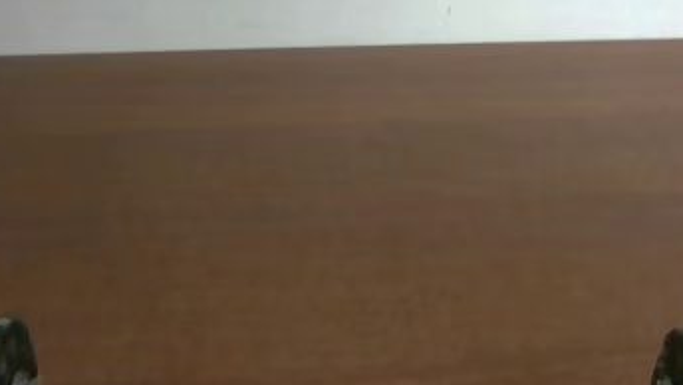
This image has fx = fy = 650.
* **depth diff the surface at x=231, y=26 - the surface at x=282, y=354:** 284 mm.
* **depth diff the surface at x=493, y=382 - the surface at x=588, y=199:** -111 mm.
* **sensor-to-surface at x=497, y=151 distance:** 462 mm.
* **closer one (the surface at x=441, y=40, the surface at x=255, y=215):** The surface at x=255, y=215.
